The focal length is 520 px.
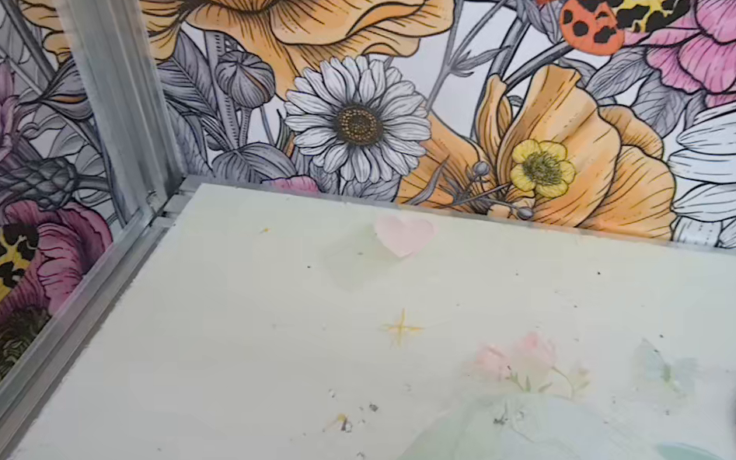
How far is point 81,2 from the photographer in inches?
16.61

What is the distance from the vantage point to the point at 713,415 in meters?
0.322

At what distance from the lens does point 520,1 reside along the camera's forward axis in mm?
372

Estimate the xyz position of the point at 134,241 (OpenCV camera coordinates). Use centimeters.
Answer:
(-19.5, 0.8, 49.6)

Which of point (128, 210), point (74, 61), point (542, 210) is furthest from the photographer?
point (128, 210)

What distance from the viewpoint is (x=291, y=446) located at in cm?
32.5

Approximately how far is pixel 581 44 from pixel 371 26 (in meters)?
0.164

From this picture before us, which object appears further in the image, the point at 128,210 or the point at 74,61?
the point at 128,210

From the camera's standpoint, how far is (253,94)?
1.566ft

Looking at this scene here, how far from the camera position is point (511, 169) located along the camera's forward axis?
0.464 metres

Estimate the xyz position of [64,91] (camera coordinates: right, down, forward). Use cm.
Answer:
(-22.2, -9.8, 43.8)

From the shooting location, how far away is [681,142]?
1.326 feet

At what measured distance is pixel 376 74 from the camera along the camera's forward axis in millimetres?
438

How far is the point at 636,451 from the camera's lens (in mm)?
307

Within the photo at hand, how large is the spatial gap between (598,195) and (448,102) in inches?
6.40

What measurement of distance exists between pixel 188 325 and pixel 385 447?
162 mm

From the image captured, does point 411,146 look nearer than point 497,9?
No

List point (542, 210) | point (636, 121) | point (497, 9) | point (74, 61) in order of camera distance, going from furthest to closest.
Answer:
1. point (542, 210)
2. point (74, 61)
3. point (636, 121)
4. point (497, 9)

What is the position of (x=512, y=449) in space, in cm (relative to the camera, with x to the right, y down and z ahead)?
(8.9, 12.5, 31.2)

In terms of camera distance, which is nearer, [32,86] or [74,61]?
[32,86]

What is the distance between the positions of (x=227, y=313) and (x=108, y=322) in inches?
2.98

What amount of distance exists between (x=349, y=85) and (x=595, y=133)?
0.213 m

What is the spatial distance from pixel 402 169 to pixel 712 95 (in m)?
0.271
